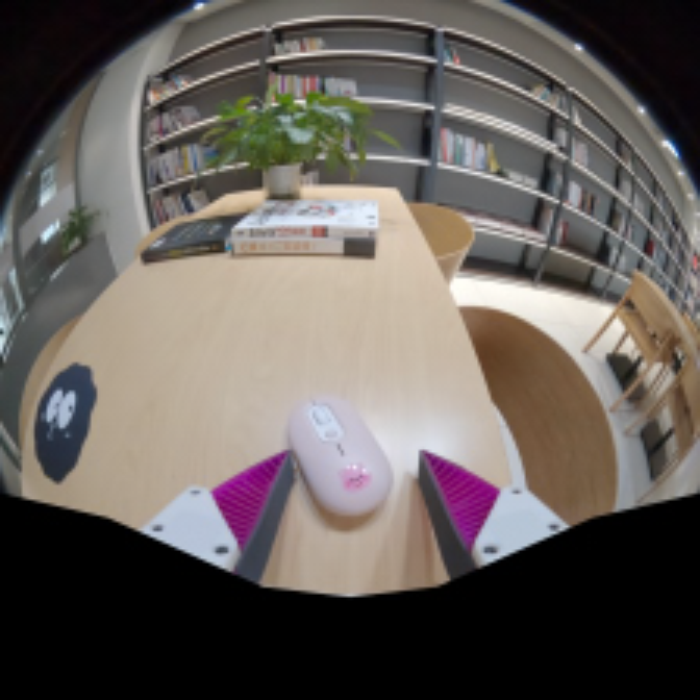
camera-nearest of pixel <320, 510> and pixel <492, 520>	pixel <492, 520>
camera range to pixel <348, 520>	17.3 cm
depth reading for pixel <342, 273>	41.4 cm
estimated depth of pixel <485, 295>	183.2 cm
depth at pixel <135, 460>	18.1 cm
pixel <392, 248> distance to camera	49.3 cm
